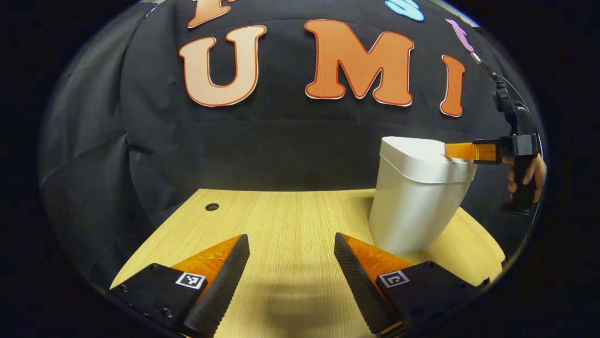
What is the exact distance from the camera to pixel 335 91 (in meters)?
0.419

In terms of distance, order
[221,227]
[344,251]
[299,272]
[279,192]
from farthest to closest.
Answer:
[279,192]
[221,227]
[299,272]
[344,251]

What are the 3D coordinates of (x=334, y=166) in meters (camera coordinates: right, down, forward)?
(0.114, -0.008, 0.548)

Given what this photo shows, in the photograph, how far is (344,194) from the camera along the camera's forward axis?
0.613m

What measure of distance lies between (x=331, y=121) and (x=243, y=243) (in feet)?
1.418

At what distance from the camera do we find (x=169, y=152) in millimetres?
471

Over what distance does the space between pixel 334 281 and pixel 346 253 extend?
10.59 inches

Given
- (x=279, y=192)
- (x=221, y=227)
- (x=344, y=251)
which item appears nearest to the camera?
(x=344, y=251)

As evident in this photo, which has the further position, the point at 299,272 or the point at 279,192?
the point at 279,192

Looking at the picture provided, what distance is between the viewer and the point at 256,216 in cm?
50.3

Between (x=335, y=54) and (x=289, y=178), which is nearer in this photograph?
(x=335, y=54)

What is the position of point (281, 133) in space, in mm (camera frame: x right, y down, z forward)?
(-53, -116, 482)

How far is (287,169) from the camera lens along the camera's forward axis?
0.549 metres

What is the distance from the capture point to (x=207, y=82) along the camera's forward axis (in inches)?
14.93

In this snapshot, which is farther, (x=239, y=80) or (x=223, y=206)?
(x=223, y=206)

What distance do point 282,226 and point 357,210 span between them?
0.254m

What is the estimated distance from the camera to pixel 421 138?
49.1cm

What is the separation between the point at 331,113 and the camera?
0.455 metres

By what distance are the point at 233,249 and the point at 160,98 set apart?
57.7 centimetres

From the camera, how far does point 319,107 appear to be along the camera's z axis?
1.458ft

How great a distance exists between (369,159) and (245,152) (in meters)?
0.400

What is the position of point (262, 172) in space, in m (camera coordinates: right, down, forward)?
(-0.122, 0.012, 0.552)

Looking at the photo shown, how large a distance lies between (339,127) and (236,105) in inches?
12.03
